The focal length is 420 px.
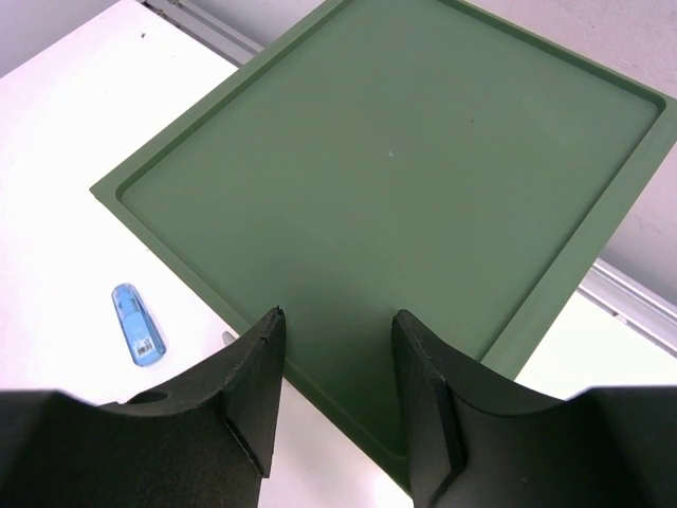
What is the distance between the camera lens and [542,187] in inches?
6.71

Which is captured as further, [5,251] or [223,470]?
[5,251]

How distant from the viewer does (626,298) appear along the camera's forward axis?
0.384 meters

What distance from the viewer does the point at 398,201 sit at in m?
0.172

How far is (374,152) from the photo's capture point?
0.598 feet

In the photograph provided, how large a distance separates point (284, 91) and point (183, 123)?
0.050 metres

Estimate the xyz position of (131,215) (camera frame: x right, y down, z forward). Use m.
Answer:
(-0.091, -0.019, 0.176)

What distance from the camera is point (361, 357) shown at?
14.7cm

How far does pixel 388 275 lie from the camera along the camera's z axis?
15.9 centimetres

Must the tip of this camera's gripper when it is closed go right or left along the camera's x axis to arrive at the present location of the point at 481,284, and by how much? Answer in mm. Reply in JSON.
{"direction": "right", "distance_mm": 54}

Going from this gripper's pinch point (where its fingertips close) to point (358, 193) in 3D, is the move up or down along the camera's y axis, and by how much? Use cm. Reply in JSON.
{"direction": "up", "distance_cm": 4.9}

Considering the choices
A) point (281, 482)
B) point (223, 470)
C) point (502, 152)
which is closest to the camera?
point (223, 470)

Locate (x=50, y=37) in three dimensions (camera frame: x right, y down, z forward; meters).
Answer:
(-0.436, -0.326, 0.607)

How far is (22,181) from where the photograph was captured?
1.521 ft

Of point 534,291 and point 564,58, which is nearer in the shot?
point 534,291

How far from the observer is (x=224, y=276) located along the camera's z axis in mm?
163

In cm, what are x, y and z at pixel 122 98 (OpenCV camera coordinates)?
(-27.6, -19.8, 50.8)

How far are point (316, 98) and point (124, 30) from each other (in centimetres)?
52.3

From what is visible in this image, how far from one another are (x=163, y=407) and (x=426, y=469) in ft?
0.191

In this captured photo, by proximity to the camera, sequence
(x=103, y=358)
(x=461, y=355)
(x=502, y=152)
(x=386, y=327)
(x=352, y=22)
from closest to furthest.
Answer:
(x=461, y=355), (x=386, y=327), (x=502, y=152), (x=352, y=22), (x=103, y=358)

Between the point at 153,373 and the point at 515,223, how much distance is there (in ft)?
1.092

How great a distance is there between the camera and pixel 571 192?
0.169 m

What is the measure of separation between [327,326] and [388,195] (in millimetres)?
60

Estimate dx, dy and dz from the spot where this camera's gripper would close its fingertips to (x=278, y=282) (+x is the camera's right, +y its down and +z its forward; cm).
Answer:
(-2.3, -1.3, 1.2)

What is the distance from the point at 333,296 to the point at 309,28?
145mm

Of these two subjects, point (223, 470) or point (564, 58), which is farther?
point (564, 58)

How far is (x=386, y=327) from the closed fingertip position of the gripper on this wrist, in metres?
0.018
